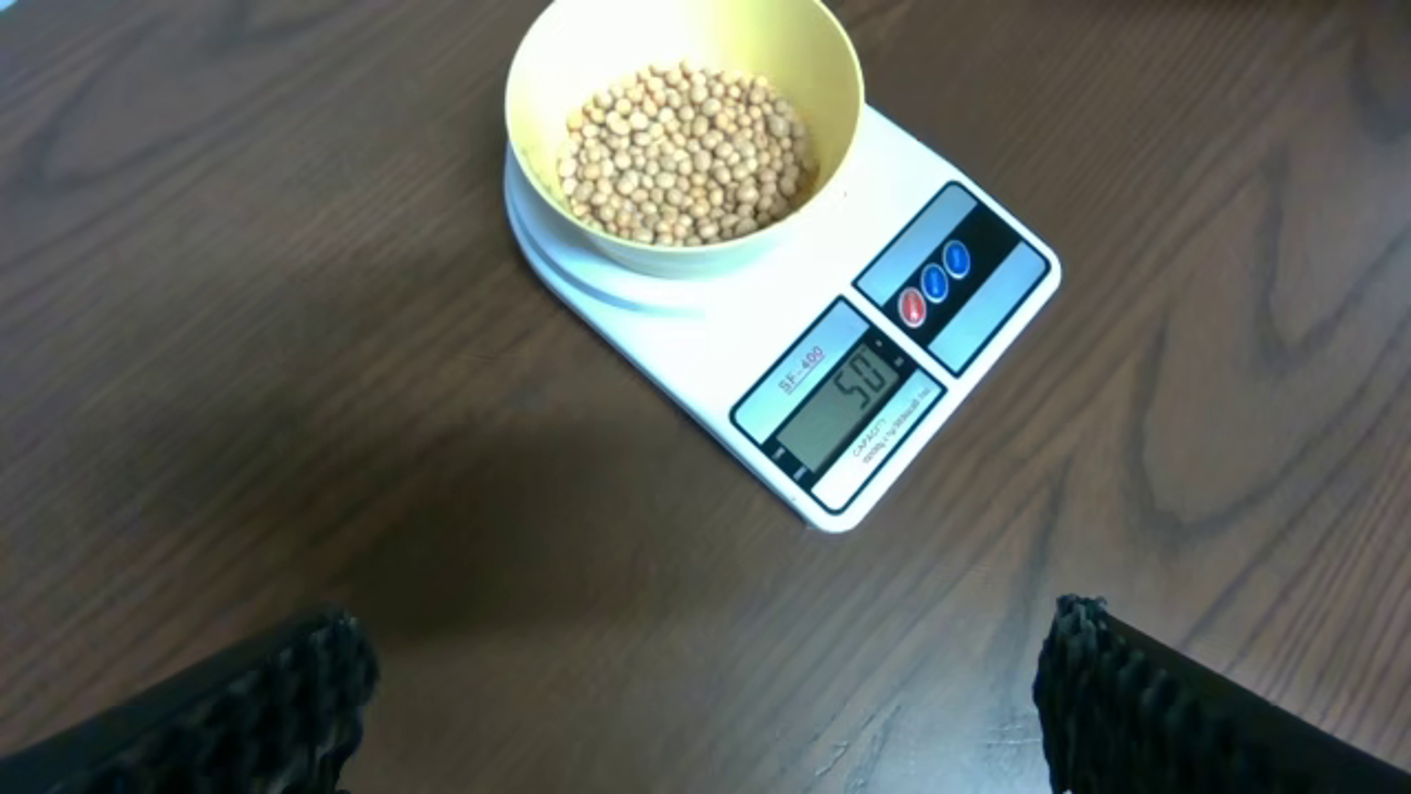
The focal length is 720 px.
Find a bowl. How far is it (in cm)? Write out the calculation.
Pixel: (596, 40)
Edge pixels: (510, 138), (854, 138)
Span in the image = 854 - 510 = 344 px
Actual span ~ 11.4 cm
Depth = focal length * actual span / span in the image = 720 * 11.4 / 344 = 23.9 cm
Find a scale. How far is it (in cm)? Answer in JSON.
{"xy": [821, 351], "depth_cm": 27.2}
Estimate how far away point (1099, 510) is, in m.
0.27
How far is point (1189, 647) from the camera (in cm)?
25.6
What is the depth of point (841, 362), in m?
0.27
